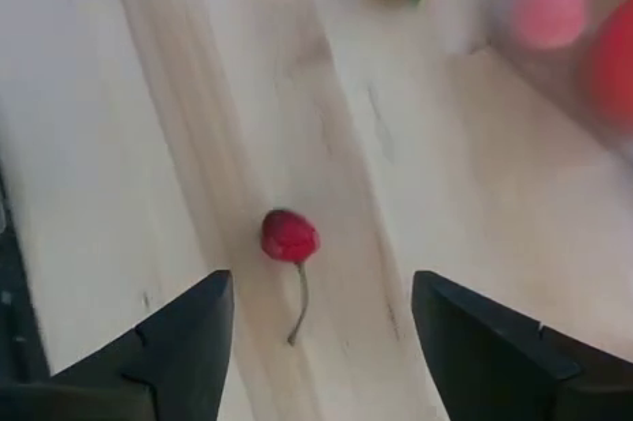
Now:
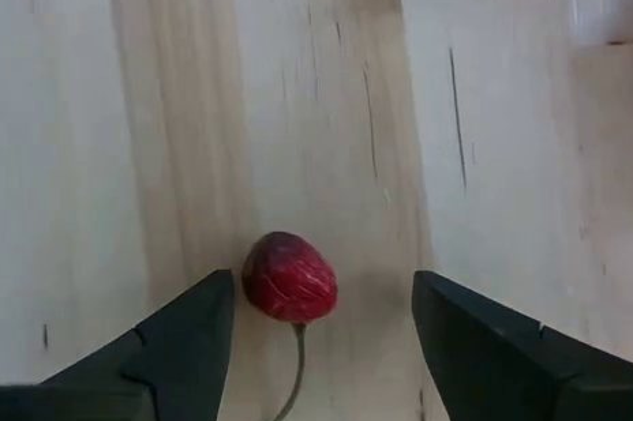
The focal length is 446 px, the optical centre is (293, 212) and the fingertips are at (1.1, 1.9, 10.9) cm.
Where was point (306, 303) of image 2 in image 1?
[300, 246]
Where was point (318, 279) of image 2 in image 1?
[305, 231]
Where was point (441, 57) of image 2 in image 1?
[363, 84]
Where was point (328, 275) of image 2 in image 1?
[311, 228]
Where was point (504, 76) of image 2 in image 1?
[405, 85]
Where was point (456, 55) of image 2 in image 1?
[372, 80]
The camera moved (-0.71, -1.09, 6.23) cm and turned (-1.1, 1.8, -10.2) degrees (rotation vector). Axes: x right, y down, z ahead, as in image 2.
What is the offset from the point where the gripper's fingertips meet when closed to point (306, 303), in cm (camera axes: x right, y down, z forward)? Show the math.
Match in image 1: (300, 246)
Lens distortion: small
Corrected for the turn = (300, 246) rotated by (1.1, -1.8, 10.2) degrees = (281, 237)
Shift in y = 237 - 303 = -66 px
Pixels from centre = 237 - 212 = 25 px
Depth = (focal length * move down - pixels from centre * move ahead) / shift = (446 * (-1.09) - 25 * 6.23) / (-66) = (-486.14 - 155.75) / (-66) = -641.89 / (-66) = 9.7 cm
Right of the camera = (x - centre x) * depth / focal length = (306 - 293) * 9.7 / 446 = 0.3 cm
Down from the camera = (y - centre y) * depth / focal length = (303 - 212) * 9.7 / 446 = 2.0 cm
Offset = (right, down, depth) - fingertips = (0.3, 2.0, 9.7) - (1.1, 1.9, 10.9) = (-0.8, 0.1, -1.2) cm
Would closing now pinch that exact spot? yes
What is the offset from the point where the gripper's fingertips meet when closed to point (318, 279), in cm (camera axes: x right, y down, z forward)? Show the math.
Match in image 1: (305, 231)
Lens distortion: small
Corrected for the turn = (305, 231) rotated by (1.1, -1.8, 10.2) degrees = (288, 223)
Shift in y = 223 - 279 = -56 px
Pixels from centre = 223 - 212 = 11 px
Depth = (focal length * move down - pixels from centre * move ahead) / shift = (446 * (-1.09) - 11 * 6.23) / (-56) = (-486.14 - 68.53) / (-56) = -554.67 / (-56) = 9.9 cm
Right of the camera = (x - centre x) * depth / focal length = (318 - 293) * 9.9 / 446 = 0.6 cm
Down from the camera = (y - centre y) * depth / focal length = (279 - 212) * 9.9 / 446 = 1.5 cm
Offset = (right, down, depth) - fingertips = (0.6, 1.5, 9.9) - (1.1, 1.9, 10.9) = (-0.5, -0.4, -1.0) cm
Would closing now pinch that exact spot? yes
